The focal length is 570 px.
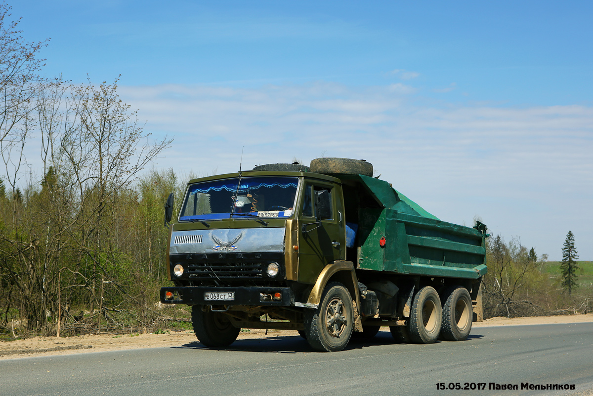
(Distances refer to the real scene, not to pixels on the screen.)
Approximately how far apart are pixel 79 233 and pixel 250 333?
14.0 feet

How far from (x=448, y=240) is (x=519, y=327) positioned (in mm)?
6079

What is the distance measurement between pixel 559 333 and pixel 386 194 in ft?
23.0

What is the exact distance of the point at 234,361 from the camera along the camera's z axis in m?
7.75

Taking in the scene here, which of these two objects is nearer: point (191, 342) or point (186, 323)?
point (191, 342)

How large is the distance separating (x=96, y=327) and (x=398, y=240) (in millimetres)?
6714

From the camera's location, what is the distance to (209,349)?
9.17 metres

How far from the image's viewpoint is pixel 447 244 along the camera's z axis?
11688 mm

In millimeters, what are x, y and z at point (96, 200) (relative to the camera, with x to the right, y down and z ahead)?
(-4408, 49, 12570)

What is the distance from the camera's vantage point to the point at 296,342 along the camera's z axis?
1063 cm

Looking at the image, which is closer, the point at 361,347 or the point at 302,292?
the point at 302,292

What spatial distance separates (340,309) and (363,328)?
2.94 meters

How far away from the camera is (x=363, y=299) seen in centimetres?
959

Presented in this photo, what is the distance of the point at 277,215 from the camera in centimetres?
827

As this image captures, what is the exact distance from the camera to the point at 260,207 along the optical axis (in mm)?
8500

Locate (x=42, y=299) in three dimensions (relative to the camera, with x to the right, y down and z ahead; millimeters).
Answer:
(-5228, 2088, 11750)

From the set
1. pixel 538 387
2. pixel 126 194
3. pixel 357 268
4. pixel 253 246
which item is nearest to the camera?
pixel 538 387

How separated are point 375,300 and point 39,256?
6.97 m

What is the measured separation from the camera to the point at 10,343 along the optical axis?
10578 mm

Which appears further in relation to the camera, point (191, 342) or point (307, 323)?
point (191, 342)

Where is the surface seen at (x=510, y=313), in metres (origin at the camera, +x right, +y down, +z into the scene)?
(8.53, 4.61, 22.81)

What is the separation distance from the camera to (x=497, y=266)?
1137 inches

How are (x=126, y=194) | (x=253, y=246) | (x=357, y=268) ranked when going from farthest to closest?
1. (x=126, y=194)
2. (x=357, y=268)
3. (x=253, y=246)
